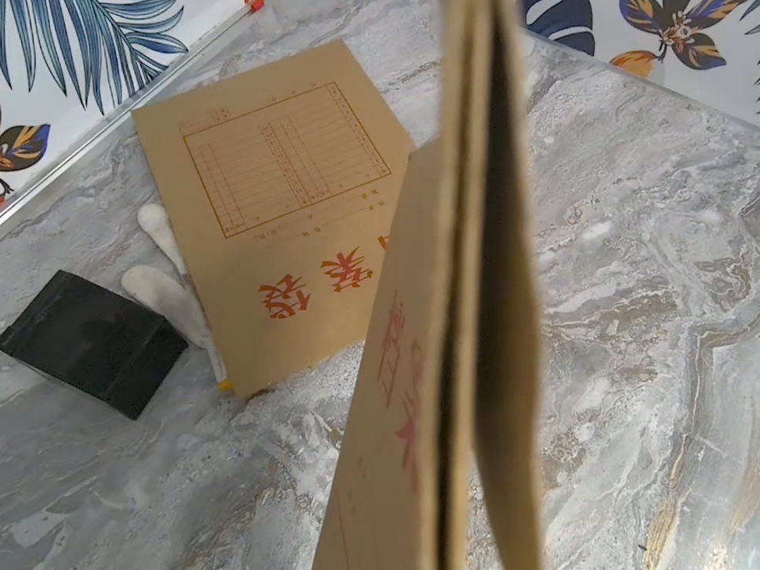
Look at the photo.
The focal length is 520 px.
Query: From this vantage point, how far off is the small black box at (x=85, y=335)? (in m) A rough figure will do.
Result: The camera is 0.38 meters from the small black box at (x=85, y=335).
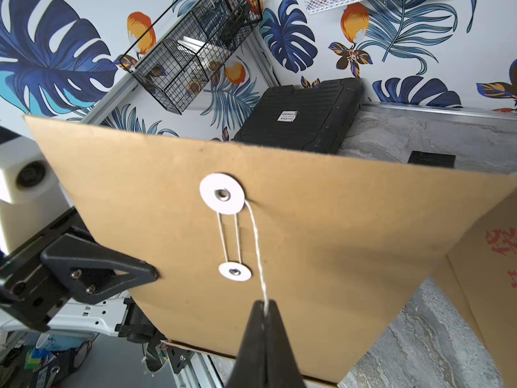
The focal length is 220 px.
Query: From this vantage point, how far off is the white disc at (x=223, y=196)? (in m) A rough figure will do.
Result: The camera is 0.12 meters from the white disc at (x=223, y=196).
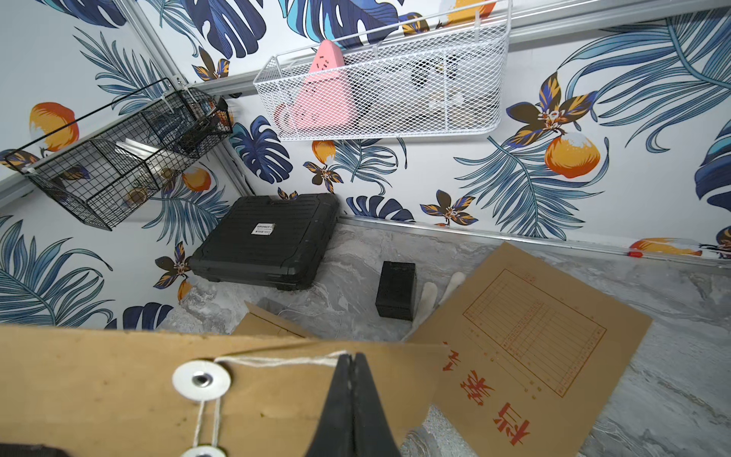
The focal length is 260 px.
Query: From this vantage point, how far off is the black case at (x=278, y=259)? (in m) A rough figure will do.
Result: The camera is 0.62 meters from the black case at (x=278, y=259).
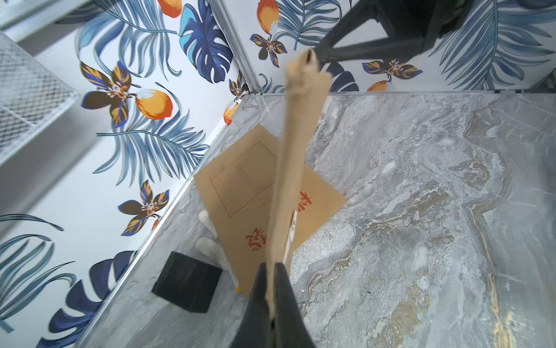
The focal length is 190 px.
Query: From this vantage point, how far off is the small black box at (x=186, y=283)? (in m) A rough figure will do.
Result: The camera is 0.33 meters from the small black box at (x=186, y=283).
